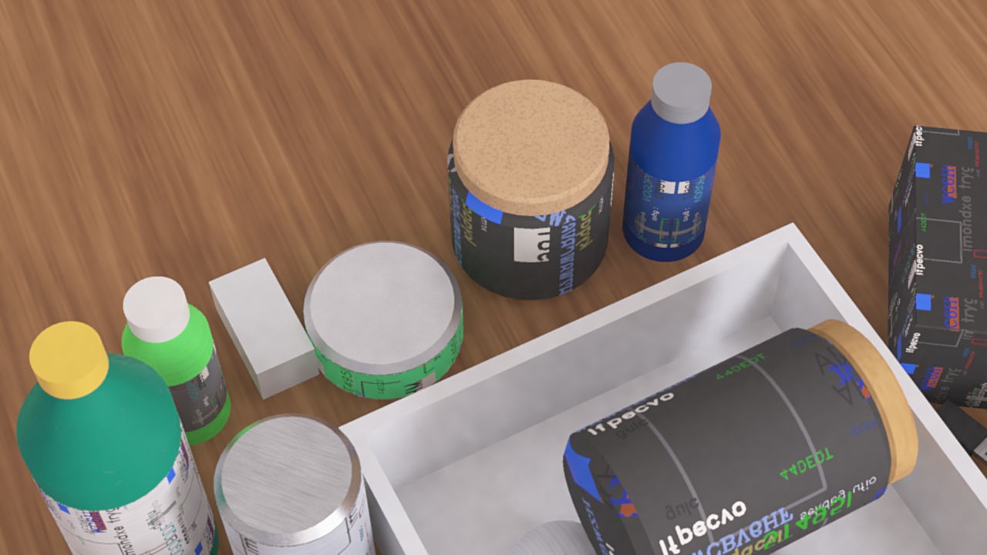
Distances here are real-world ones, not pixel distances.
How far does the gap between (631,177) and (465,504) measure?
0.198 metres

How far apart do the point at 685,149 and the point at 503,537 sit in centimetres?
22.1

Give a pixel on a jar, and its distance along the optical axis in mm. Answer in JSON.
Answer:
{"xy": [746, 450], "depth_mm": 743}

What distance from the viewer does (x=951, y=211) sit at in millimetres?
887

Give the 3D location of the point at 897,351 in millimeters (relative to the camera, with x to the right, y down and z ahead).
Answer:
(213, 39, 894)

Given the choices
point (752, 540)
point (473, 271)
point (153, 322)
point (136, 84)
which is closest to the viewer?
point (752, 540)

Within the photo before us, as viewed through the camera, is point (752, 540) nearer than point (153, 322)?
Yes

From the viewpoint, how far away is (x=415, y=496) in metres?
0.881

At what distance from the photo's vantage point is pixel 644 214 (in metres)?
0.932

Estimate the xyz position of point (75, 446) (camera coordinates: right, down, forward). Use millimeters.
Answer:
(-178, 72, 725)

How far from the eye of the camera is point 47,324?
94.3 centimetres

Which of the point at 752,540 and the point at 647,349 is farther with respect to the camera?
the point at 647,349

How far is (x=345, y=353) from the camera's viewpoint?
0.891 meters

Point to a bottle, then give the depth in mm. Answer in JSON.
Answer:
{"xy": [672, 166], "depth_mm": 888}

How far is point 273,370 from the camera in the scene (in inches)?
35.36

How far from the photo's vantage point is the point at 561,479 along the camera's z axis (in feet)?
2.904

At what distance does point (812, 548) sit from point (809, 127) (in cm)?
27.4

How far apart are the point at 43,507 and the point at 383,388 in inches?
7.34

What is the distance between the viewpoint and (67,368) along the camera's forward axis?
2.299ft
